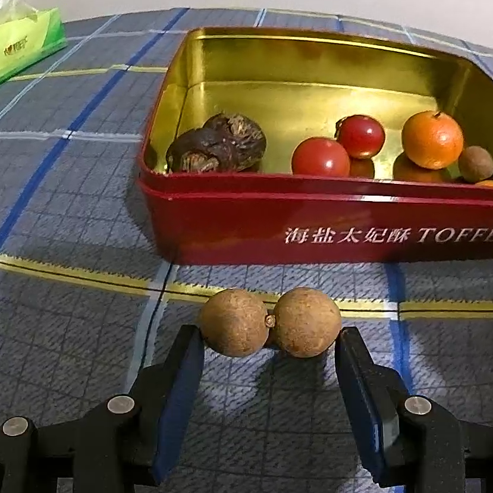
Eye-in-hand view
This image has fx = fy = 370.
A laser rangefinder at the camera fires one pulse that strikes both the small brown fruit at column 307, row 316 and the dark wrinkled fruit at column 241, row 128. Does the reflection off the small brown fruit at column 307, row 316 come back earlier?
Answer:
Yes
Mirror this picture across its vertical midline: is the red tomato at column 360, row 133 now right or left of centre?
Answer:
Left
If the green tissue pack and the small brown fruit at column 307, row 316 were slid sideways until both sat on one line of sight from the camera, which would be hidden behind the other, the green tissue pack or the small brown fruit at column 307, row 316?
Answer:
The green tissue pack
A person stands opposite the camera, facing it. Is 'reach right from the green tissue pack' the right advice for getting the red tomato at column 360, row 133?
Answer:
No
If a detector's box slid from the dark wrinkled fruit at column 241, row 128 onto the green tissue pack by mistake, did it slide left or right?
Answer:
Left
